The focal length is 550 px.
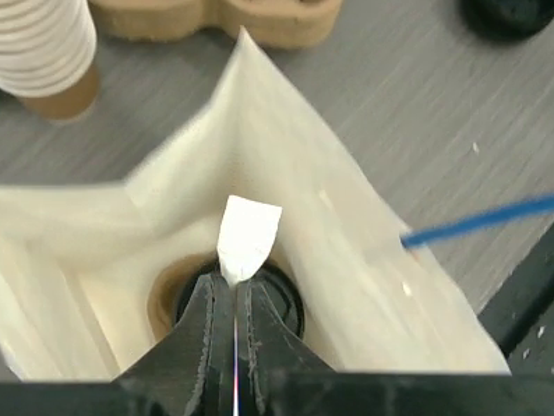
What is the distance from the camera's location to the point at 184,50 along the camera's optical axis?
505 mm

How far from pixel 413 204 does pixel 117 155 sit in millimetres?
266

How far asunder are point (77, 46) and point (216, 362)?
1.095 feet

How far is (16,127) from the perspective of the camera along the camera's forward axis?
18.38 inches

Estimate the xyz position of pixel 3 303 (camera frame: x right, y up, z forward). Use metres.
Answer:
(-0.101, -0.035, 0.195)

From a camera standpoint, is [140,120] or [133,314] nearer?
[133,314]

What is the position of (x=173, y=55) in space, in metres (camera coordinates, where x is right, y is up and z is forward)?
(-0.095, 0.140, 0.503)

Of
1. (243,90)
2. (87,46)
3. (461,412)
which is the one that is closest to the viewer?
(461,412)

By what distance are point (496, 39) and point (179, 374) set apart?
555 mm

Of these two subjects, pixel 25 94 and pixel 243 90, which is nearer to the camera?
pixel 243 90

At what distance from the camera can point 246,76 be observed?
21.5cm

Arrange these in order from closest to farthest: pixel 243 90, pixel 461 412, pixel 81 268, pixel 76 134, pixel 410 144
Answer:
pixel 461 412, pixel 243 90, pixel 81 268, pixel 76 134, pixel 410 144

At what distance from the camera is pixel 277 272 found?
1.164ft

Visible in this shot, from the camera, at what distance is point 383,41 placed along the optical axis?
0.534m

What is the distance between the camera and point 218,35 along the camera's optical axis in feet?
1.683

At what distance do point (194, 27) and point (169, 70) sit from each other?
53 millimetres

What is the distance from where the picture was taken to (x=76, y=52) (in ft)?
1.208

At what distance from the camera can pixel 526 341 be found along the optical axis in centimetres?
48.3

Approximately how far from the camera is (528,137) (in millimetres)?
530

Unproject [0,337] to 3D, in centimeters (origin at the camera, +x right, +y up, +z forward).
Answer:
(-9.7, -4.5, 18.4)

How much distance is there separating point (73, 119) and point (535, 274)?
0.435m

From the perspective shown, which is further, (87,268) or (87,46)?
(87,268)

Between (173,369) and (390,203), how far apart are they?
43.0 cm
